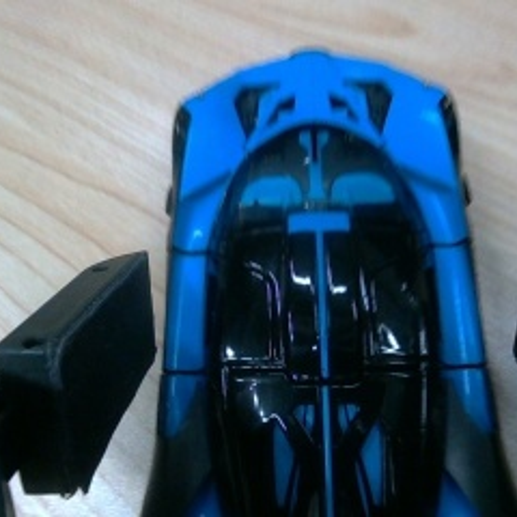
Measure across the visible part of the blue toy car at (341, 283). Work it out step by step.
Actual size ≈ 5.5 cm
Edges: (169, 283), (472, 283)
Apparent size = 472 - 169 = 303 px
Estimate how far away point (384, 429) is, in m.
0.08
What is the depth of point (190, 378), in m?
0.08
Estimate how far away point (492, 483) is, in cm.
7.1
